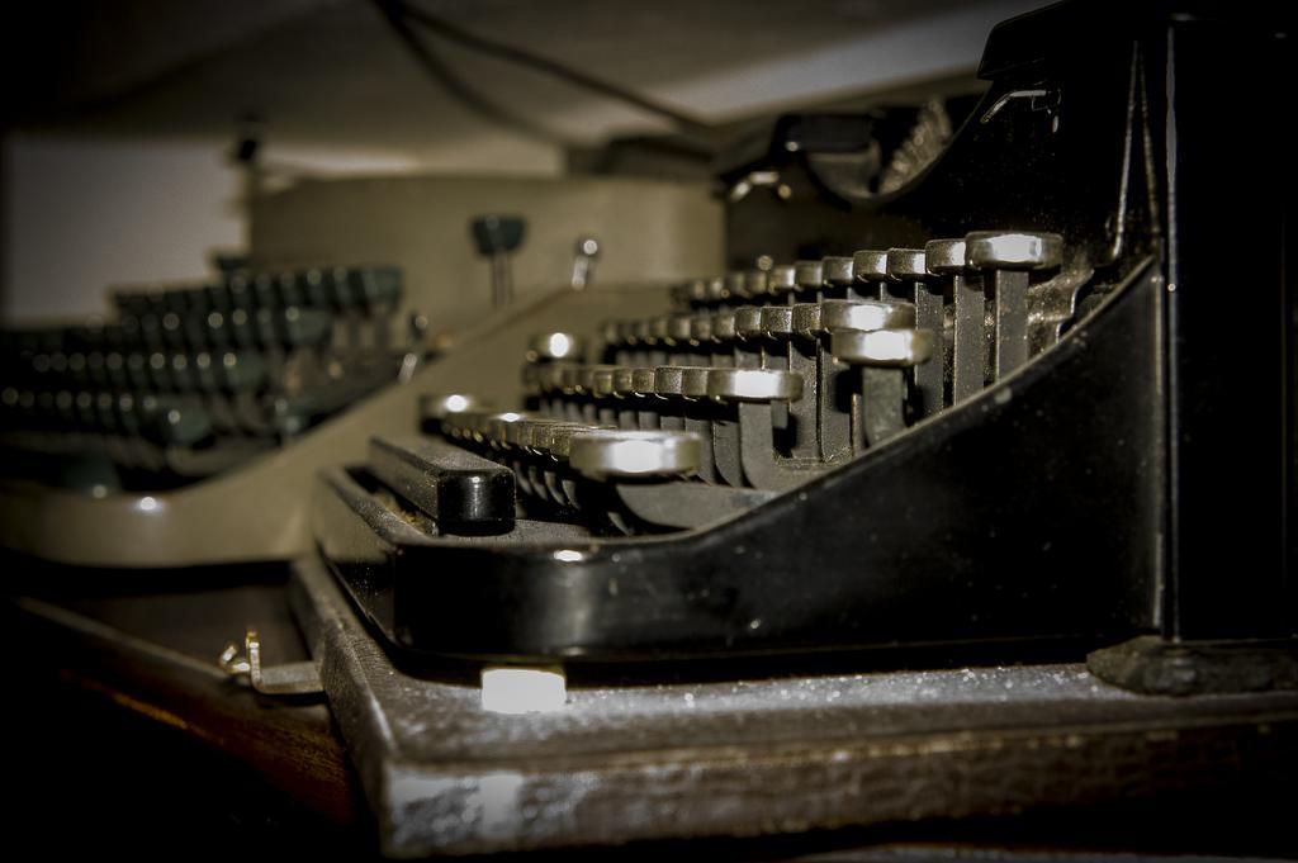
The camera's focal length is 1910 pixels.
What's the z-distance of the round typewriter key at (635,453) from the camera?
247 millimetres

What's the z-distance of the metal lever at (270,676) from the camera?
301 millimetres

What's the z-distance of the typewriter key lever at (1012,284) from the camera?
268 millimetres

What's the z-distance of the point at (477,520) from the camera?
271 millimetres

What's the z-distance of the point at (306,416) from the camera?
451 millimetres

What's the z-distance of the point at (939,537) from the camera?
254 millimetres

